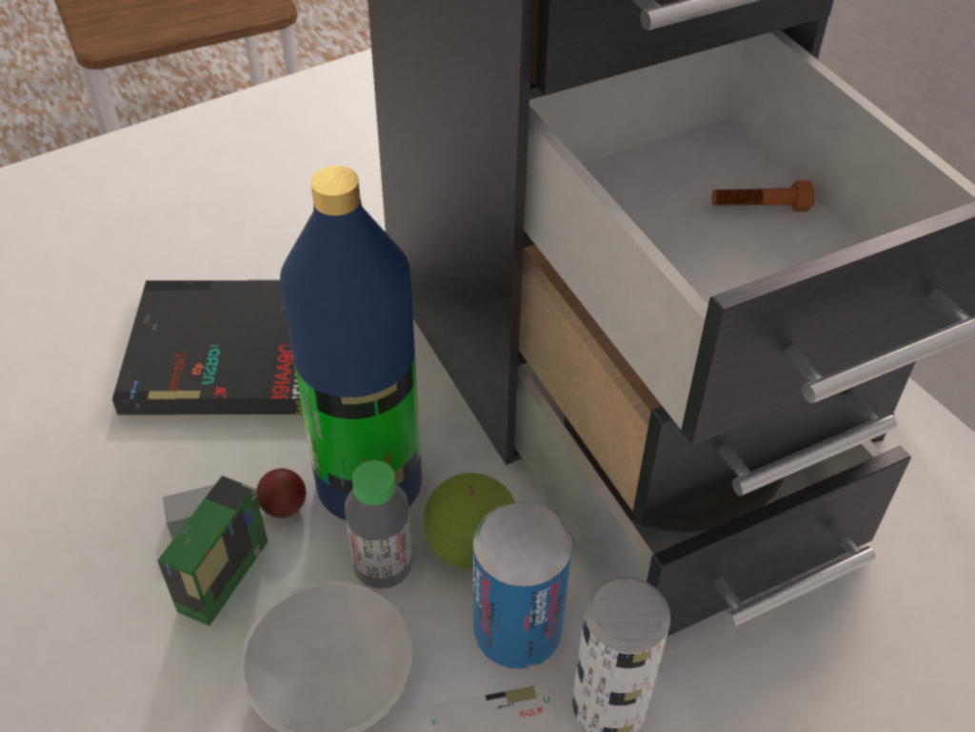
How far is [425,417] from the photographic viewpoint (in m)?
0.967

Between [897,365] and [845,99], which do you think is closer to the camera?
[897,365]

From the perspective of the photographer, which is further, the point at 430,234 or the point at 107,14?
the point at 107,14

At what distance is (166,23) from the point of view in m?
2.180

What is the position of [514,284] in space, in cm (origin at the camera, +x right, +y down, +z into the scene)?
(1.9, -5.7, 78.0)

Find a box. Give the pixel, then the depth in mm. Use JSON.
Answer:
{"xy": [213, 550], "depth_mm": 794}

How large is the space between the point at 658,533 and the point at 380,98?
0.420 meters

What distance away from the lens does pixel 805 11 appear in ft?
2.332

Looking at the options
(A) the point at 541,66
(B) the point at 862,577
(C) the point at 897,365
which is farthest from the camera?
(B) the point at 862,577

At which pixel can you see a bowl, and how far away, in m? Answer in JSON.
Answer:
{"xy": [326, 659], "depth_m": 0.806}

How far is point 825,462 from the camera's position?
34.65 inches

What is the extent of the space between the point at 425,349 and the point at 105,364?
0.952 feet

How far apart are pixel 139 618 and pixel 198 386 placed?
0.215 metres

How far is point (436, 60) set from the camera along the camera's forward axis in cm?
77.1

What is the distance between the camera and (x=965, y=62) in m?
1.037

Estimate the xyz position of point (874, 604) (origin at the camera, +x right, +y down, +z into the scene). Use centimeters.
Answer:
(29.5, 18.2, 84.6)

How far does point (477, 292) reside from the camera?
85.3 centimetres

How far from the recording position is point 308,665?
31.60 inches

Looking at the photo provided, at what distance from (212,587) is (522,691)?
0.237m
